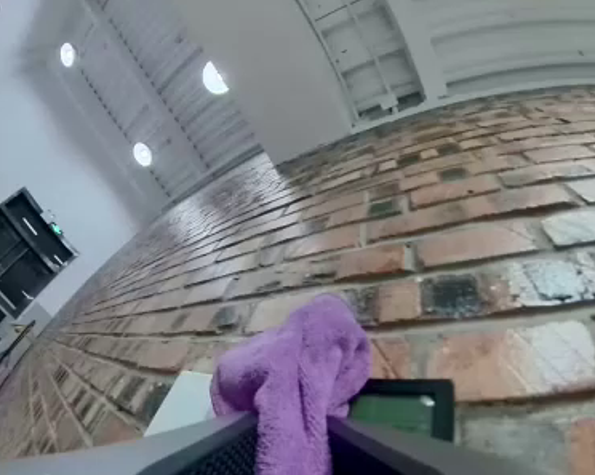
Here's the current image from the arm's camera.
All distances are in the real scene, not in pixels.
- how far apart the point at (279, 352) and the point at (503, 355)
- 0.132 m.
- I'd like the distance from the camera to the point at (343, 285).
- 0.232 m.
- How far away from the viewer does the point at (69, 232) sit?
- 4.089 m.
